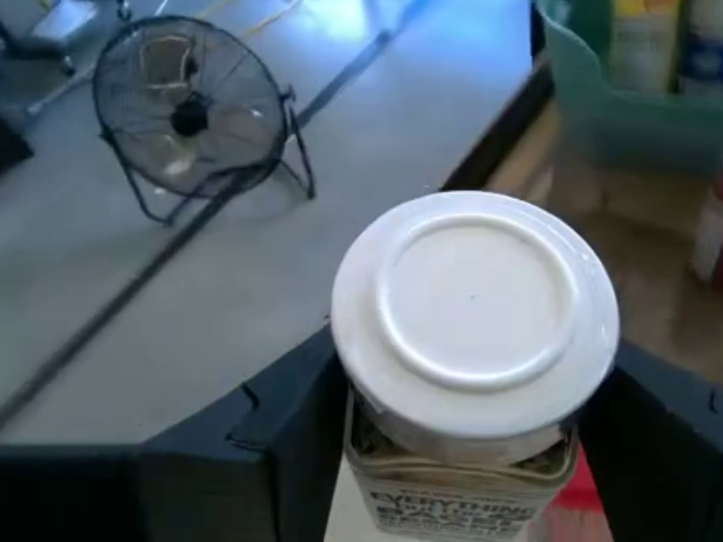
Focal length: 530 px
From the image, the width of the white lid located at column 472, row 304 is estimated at 0.043 meters.
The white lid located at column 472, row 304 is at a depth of 0.081 meters.
